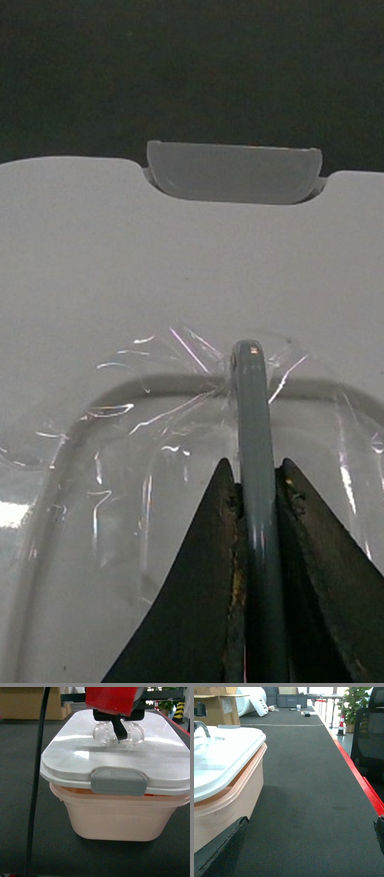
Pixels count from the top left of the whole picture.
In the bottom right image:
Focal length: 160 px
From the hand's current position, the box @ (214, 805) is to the left.
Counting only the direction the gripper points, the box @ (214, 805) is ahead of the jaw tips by 97mm.
